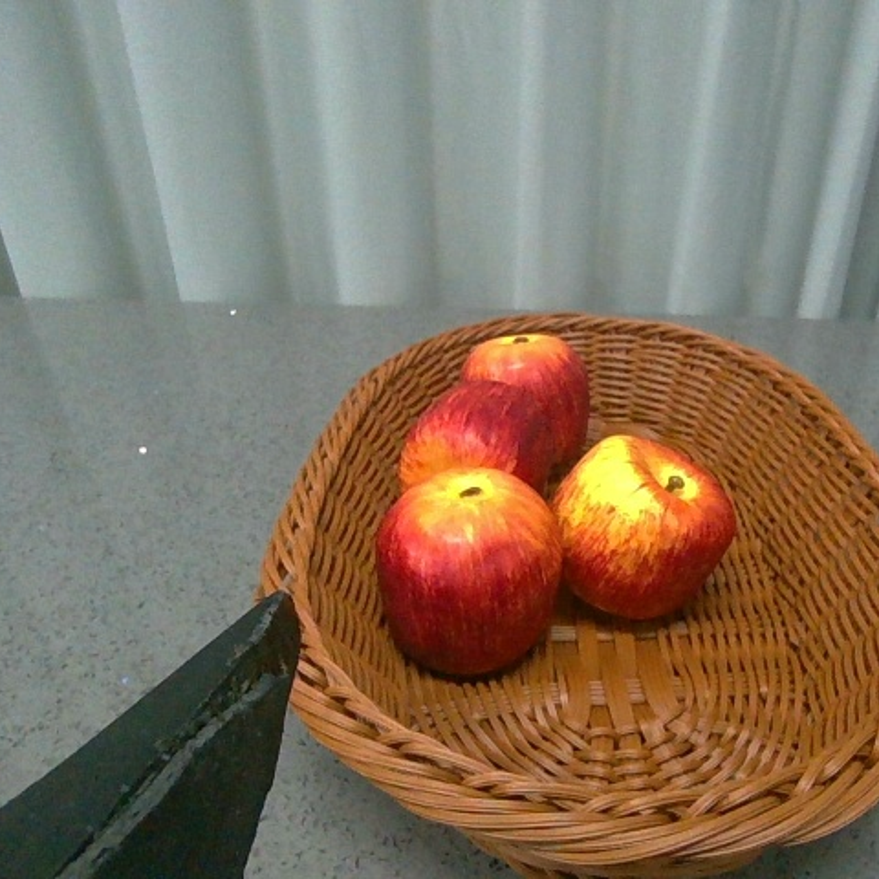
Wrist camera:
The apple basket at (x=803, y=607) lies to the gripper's right.
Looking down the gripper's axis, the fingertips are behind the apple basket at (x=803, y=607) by 14.2 cm.
